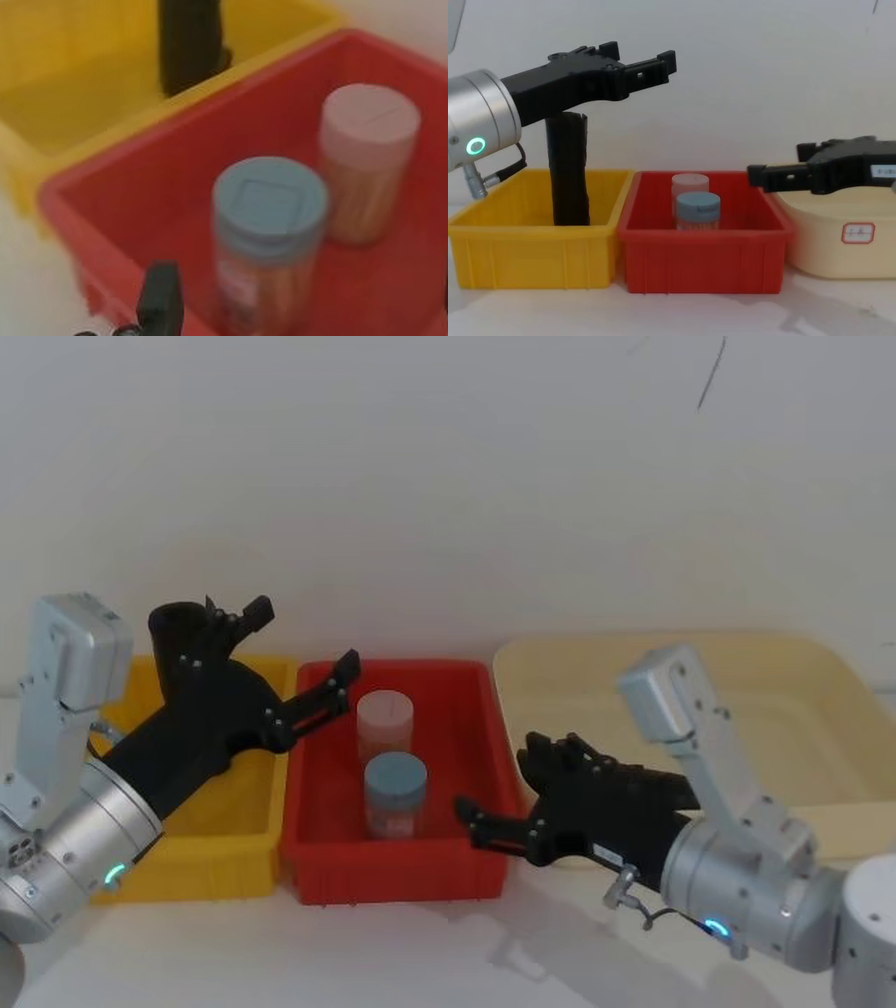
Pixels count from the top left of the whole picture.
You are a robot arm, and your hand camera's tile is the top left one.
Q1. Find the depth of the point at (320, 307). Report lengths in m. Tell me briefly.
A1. In camera coordinates, the point at (320, 307) has a depth of 0.327 meters.

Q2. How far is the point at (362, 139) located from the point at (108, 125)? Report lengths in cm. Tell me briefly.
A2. The distance separating the point at (362, 139) and the point at (108, 125) is roughly 20.0 centimeters.

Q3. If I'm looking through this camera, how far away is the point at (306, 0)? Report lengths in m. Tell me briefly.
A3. Looking through the camera, the point at (306, 0) is about 0.434 meters away.

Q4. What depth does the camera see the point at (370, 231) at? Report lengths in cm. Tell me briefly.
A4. Along the camera's viewing axis, the point at (370, 231) is 34.6 centimeters out.

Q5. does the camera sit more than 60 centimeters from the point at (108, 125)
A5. no

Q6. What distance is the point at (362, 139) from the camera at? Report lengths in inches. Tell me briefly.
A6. The point at (362, 139) lies at roughly 11.9 inches from the camera.

